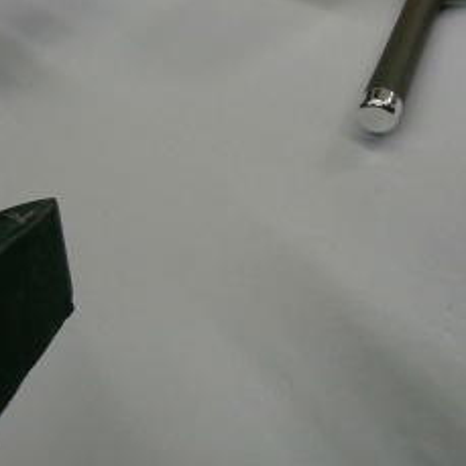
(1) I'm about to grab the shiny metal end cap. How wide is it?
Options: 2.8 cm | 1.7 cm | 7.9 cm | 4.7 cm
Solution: 1.7 cm
